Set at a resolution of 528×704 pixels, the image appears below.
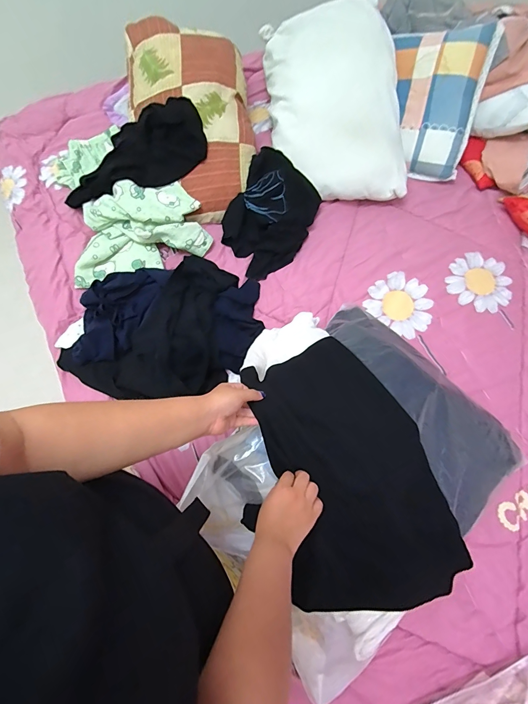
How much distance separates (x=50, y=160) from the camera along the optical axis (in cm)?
94.2

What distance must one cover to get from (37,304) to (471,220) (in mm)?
1169

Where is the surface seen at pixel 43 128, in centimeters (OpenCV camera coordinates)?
(-64.7, -65.4, 98.4)

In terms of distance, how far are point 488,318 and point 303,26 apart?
940 mm

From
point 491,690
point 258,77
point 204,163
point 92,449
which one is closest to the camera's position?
point 92,449

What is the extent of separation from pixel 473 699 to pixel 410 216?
102.4 cm

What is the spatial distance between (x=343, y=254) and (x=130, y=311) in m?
0.555

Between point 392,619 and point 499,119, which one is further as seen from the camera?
point 499,119

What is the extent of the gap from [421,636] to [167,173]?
1114 millimetres

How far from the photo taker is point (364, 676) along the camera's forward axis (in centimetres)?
59.4

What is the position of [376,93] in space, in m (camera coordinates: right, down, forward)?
(0.280, -0.640, 0.832)

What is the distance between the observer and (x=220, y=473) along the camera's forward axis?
606mm

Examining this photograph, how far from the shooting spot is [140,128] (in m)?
0.851

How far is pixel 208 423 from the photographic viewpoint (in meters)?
0.456

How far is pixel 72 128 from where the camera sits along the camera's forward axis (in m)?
1.001

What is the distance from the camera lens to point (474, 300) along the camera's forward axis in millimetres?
845

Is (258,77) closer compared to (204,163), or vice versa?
(204,163)

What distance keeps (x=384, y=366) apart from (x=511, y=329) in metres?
0.401

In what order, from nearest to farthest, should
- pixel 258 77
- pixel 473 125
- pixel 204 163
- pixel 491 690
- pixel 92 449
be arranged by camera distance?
pixel 92 449
pixel 491 690
pixel 204 163
pixel 473 125
pixel 258 77

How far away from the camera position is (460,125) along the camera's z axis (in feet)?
2.923

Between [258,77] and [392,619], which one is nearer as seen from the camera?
[392,619]

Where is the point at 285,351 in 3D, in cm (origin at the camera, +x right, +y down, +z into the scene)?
(4.3, 0.0, 68.2)

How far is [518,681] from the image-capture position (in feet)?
1.788
